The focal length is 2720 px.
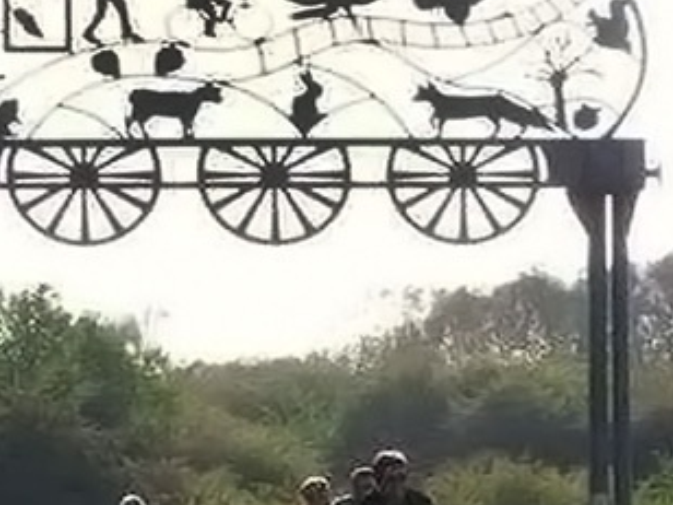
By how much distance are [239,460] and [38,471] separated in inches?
321

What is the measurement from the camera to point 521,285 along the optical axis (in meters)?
66.3

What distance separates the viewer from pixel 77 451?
44.9 m

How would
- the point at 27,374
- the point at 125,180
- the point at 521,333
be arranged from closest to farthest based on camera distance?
the point at 125,180 < the point at 27,374 < the point at 521,333

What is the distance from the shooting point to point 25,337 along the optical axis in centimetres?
5203

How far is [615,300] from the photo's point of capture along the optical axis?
18.3m

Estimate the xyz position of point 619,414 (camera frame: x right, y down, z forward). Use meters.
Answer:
(1.92, 1.10, 18.49)

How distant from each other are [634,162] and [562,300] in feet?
156

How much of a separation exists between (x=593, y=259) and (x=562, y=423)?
104 feet

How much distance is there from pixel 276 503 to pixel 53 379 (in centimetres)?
452

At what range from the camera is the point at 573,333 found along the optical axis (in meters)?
62.9

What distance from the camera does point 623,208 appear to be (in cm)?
1803

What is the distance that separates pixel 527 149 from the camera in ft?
58.4

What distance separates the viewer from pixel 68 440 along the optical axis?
1767 inches

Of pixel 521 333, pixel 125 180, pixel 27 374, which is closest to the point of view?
pixel 125 180

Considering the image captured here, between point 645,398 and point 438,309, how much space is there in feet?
62.9

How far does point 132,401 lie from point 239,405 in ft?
38.4

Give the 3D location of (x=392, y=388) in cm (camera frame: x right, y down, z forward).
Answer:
(110, 268, 5382)

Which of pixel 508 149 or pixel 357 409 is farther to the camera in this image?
pixel 357 409

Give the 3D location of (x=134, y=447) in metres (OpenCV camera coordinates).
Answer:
(-3.62, 3.48, 48.55)

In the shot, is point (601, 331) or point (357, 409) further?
point (357, 409)

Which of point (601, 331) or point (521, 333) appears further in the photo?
point (521, 333)

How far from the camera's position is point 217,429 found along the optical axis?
53778mm
